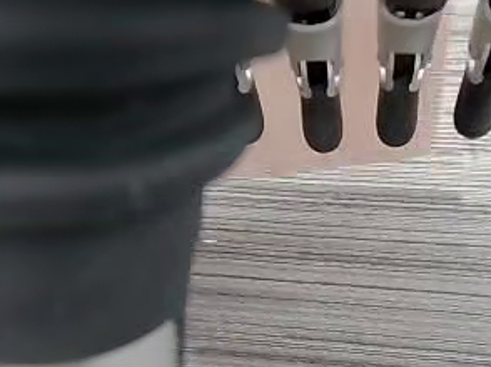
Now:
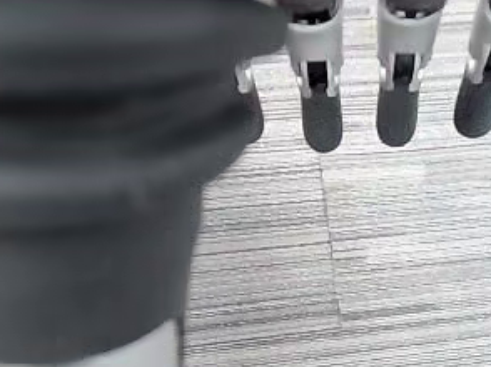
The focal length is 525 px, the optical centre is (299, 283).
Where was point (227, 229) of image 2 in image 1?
[463, 266]
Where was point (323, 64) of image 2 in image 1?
on the gripper
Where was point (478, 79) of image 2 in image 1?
on the gripper
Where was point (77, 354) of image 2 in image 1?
on the gripper
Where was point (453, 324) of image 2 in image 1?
out of view
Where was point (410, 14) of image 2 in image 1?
on the gripper
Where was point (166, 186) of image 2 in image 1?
on the gripper
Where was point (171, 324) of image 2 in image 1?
on the gripper
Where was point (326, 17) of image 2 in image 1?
on the gripper
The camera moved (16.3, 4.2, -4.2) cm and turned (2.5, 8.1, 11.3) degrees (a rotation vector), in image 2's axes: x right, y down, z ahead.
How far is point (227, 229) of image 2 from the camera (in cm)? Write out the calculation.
In image 1: (463, 266)
Lens distortion: small
Without the rotation = (463, 266) rotated by (-2.5, -8.1, -11.3) degrees = (381, 265)
Disparity in x = 381 - 227 = 154 px
Pixels from centre = 381 - 299 = 82 px
Depth = (focal length * move right - pixels from centre * move ahead) / disparity = (525 * 16.3 - 82 * (-4.2)) / 154 = (8557.5 - (-344.4)) / 154 = 8901.9 / 154 = 57.8 cm
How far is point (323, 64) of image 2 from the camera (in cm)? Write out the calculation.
In image 1: it moves with the camera, so can't triangulate
Depth by eye ≈ 15.3 cm
